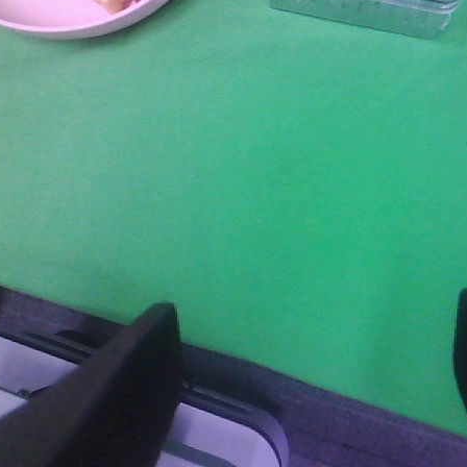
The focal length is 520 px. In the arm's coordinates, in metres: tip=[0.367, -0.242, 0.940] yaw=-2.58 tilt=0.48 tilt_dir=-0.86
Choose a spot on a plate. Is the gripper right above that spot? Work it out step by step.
Plate: pixel (30, 5)
Spot straight below the gripper: (324, 285)
Offset right in the image ≈ -0.204 m
Offset up in the image ≈ 0.190 m
Image right, in the arm's axes = (cos(yaw), sin(yaw)) = (cos(-2.58), sin(-2.58)) = (-0.846, -0.533)
Image up, in the arm's axes = (-sin(yaw), cos(yaw)) = (0.533, -0.846)
Move = offset right · image right + offset up · image up = -0.204 · (-0.846, -0.533) + 0.190 · (0.533, -0.846) = (0.274, -0.052) m
Goal = tip + move = (0.367, -0.242) + (0.274, -0.052) = (0.641, -0.294) m
Length of the move = √(0.274² + (-0.052)²) = 0.279 m
Lined up (within 0.02 m)? 0.279 ≥ 0.02, so no
